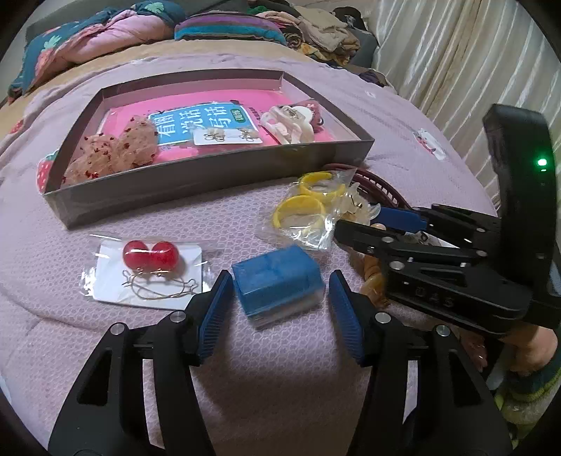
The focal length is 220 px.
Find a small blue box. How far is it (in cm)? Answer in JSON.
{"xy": [277, 281], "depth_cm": 10.3}
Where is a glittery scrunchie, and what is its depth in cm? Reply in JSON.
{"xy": [112, 151], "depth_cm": 12.1}
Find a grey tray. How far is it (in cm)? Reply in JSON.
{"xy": [210, 182], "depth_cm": 14.9}
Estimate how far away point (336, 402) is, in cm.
8.9
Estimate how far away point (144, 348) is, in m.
0.059
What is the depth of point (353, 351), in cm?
7.0
